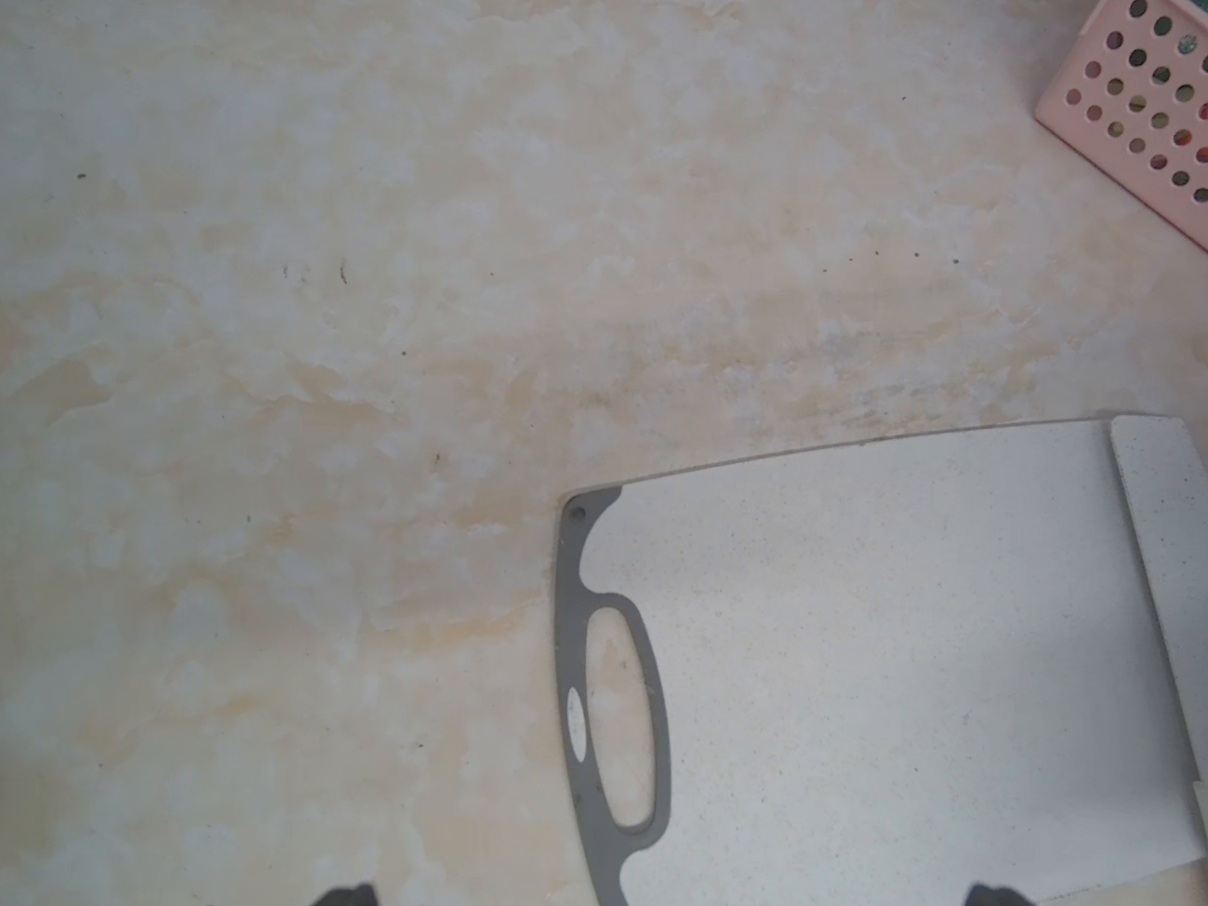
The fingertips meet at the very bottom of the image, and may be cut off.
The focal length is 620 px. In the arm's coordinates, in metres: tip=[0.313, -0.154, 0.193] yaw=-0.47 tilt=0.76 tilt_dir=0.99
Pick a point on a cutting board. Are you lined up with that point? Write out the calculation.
Cutting board: at (887, 609)
Where the gripper would land, going straight down: (598, 787)
Error right in the picture ≈ 0.132 m
Error up in the picture ≈ 0.071 m
Picture right, in the arm's axes = (cos(yaw), sin(yaw)) = (cos(-0.47), sin(-0.47)) = (0.892, -0.453)
Picture up, in the arm's axes = (-sin(yaw), cos(yaw)) = (0.453, 0.892)
Move = error right * picture right + error up * picture up = 0.132 * (0.892, -0.453) + 0.071 * (0.453, 0.892) = (0.150, 0.004) m
Goal = tip + move = (0.313, -0.154) + (0.150, 0.004) = (0.463, -0.150) m
Distance to move = sqrt(0.150^2 + 0.004^2) = 0.150 m
Lined up (within 0.02 m)? 0.150 >= 0.02, so no
